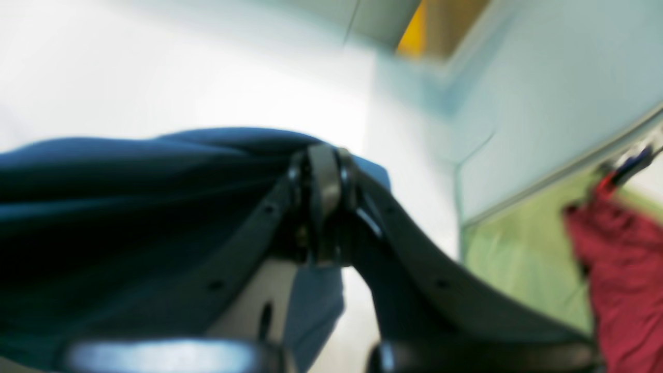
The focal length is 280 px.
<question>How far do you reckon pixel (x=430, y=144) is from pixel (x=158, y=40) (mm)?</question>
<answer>467 mm</answer>
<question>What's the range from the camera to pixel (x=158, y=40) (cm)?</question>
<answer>42.0 cm</answer>
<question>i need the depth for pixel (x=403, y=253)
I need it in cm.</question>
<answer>6.7 cm</answer>
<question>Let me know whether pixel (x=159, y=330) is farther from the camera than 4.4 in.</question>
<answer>no</answer>
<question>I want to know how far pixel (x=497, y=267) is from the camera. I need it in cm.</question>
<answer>43.2 cm</answer>
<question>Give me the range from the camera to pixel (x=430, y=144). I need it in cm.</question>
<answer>51.2 cm</answer>
